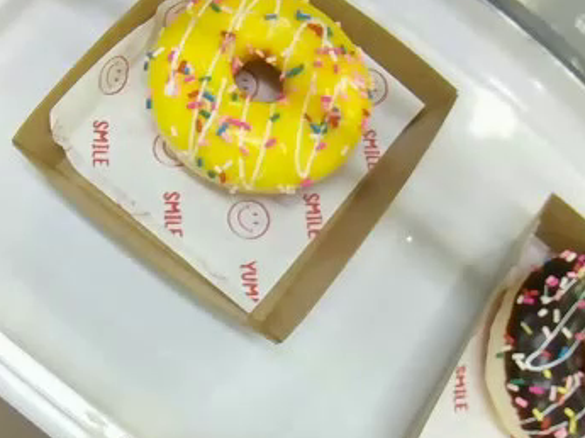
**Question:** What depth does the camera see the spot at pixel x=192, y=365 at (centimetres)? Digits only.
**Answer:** 24.1

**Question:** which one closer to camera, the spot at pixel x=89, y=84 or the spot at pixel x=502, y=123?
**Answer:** spot at pixel x=89, y=84

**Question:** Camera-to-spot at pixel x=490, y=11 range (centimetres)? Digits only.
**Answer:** 31.9

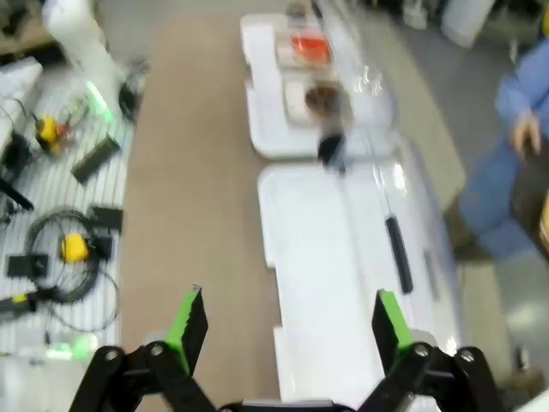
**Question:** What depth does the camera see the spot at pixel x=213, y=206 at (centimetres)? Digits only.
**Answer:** 56.5

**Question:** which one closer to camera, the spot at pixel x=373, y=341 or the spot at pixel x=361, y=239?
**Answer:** spot at pixel x=373, y=341

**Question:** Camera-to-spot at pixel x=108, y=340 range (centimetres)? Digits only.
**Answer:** 57.4

